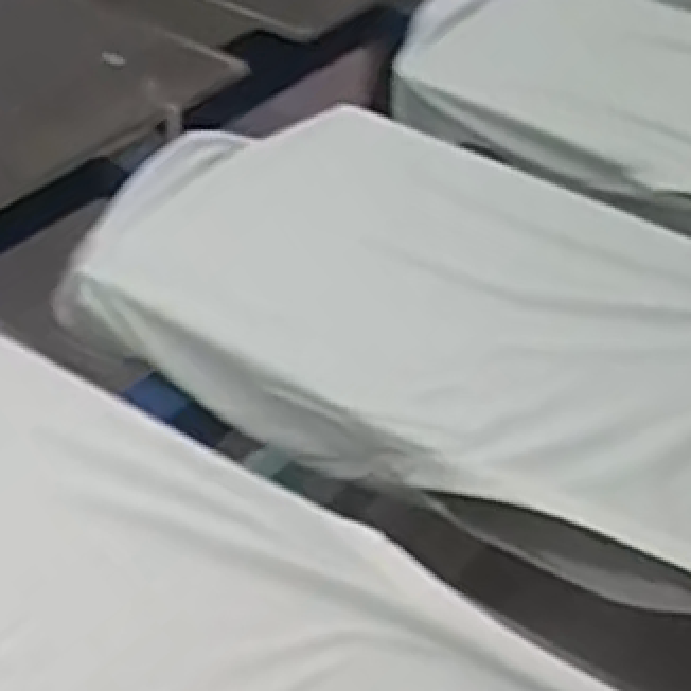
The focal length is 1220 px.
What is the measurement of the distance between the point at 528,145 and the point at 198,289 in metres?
0.420

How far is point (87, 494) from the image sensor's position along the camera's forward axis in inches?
32.83

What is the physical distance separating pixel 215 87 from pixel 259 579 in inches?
29.18

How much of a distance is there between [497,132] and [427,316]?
1.114 ft

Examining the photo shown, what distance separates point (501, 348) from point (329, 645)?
15.38 inches

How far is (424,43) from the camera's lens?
1.468 meters

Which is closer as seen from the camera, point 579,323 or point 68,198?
point 579,323

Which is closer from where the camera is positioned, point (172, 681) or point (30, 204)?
point (172, 681)

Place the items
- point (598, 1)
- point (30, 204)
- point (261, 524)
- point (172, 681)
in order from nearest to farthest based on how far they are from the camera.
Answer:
1. point (172, 681)
2. point (261, 524)
3. point (30, 204)
4. point (598, 1)

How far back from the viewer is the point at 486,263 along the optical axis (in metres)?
1.105

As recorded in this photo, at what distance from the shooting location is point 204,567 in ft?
2.600

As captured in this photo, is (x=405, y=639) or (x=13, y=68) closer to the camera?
(x=405, y=639)

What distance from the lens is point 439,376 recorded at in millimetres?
1067

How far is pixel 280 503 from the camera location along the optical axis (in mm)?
835

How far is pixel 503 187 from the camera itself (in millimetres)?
1165

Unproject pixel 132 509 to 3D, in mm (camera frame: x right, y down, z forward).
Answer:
(-143, 111, 826)

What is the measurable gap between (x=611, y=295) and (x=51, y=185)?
54.0cm

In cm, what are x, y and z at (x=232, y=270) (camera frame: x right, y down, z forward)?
(-10.4, -6.9, 112.3)

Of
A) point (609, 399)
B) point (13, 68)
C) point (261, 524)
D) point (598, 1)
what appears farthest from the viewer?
point (598, 1)

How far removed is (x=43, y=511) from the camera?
821 millimetres

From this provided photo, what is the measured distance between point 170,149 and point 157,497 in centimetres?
47.6

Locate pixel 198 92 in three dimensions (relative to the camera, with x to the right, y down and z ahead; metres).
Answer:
(-0.165, -0.284, 1.376)

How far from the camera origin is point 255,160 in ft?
3.992
